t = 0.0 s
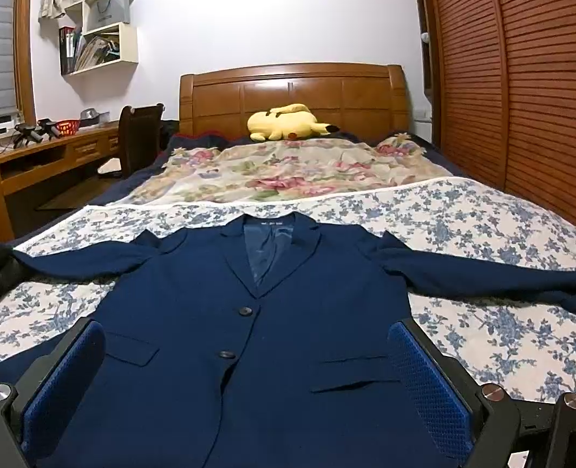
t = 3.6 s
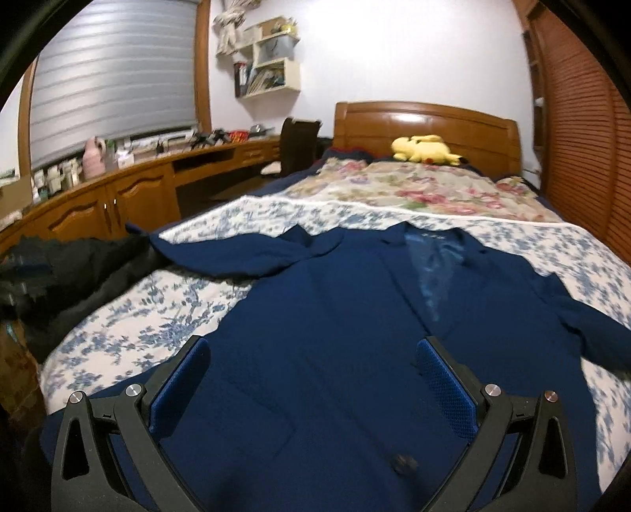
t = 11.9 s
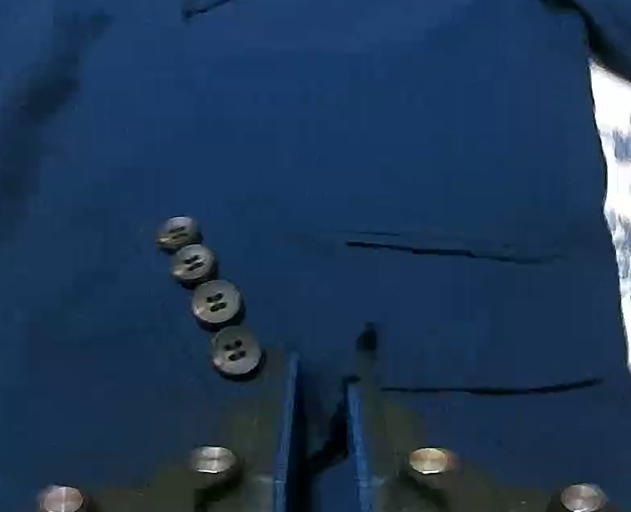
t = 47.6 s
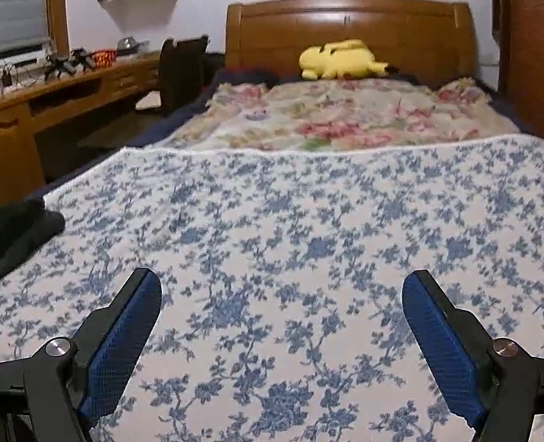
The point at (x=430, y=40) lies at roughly 176 cm from the camera.
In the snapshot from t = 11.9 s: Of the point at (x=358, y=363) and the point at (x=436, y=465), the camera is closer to the point at (x=436, y=465).
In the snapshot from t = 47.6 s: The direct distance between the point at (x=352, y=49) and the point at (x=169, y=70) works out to 97 cm.
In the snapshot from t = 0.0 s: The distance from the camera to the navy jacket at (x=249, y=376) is 26 cm.
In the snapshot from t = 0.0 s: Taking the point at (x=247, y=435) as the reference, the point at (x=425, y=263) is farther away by 23 cm.
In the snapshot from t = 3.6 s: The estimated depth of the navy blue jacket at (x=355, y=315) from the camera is 26 cm.
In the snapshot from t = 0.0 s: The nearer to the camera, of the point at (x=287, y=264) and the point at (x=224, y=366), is the point at (x=224, y=366).
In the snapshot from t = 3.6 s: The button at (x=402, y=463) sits 11 cm from the camera.
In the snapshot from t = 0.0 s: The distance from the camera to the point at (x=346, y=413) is 22 cm.
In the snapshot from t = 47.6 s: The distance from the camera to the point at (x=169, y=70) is 160 cm.
